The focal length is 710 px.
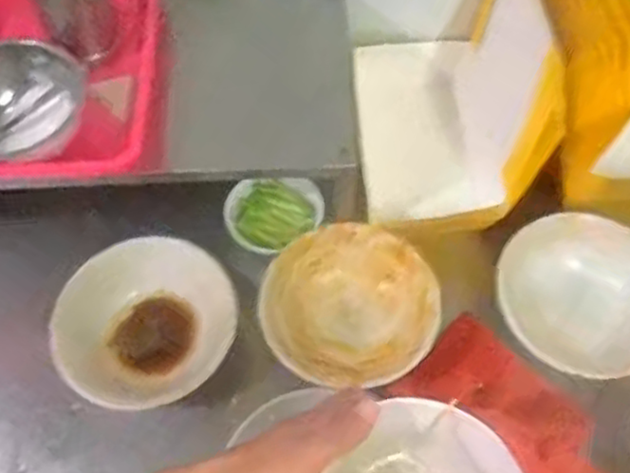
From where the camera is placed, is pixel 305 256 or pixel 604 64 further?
pixel 305 256

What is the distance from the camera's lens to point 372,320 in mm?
663

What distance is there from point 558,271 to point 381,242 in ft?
0.538

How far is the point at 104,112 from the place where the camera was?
0.627 meters

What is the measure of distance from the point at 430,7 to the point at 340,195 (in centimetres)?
22.4

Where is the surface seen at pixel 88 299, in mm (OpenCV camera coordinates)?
(-210, 59, 662)

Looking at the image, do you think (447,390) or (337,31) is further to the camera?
(337,31)

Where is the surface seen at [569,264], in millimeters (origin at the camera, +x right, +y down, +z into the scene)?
(234, 26, 642)

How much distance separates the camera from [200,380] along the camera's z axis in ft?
2.021

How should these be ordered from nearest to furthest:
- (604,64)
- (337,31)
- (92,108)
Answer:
1. (604,64)
2. (92,108)
3. (337,31)

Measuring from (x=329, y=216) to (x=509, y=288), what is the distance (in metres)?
0.179

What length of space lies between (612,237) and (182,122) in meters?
0.420

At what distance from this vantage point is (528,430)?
2.041ft

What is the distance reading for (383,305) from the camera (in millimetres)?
665

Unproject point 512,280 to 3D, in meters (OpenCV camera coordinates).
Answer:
(0.183, 0.041, 0.648)

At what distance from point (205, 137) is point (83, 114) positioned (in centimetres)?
13.1

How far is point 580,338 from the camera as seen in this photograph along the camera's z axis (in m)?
0.626

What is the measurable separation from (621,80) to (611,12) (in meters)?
0.052

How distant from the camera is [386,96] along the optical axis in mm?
753

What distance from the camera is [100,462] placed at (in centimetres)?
63.0

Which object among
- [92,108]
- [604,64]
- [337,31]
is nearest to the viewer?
[604,64]

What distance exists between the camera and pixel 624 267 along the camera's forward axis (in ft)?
2.061

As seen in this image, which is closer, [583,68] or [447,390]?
[583,68]
